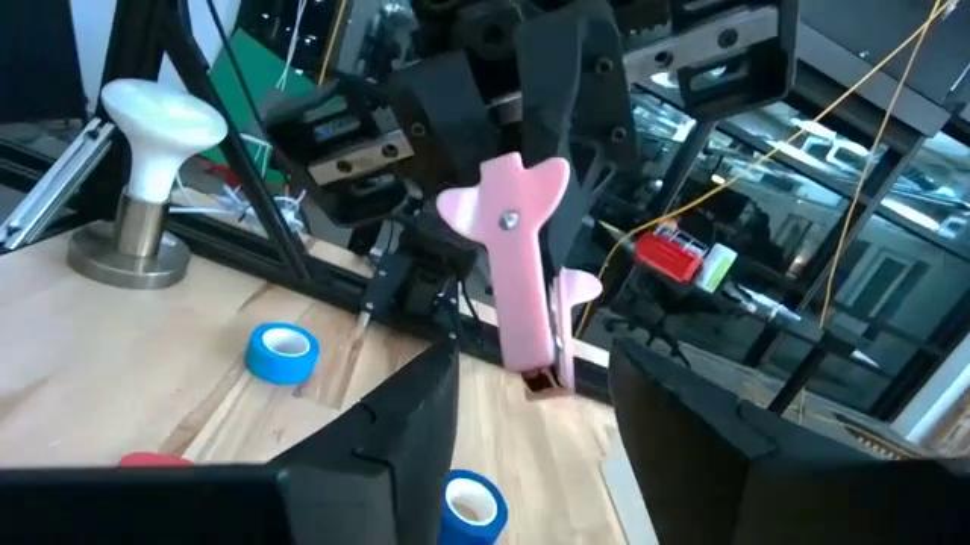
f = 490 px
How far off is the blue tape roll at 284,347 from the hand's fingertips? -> About 0.39 m from the blue tape roll at 284,347.
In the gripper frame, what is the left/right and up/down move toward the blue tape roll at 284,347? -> To line the gripper up with the blue tape roll at 284,347 in its own frame, it should move 0.20 m left and 0.16 m down.
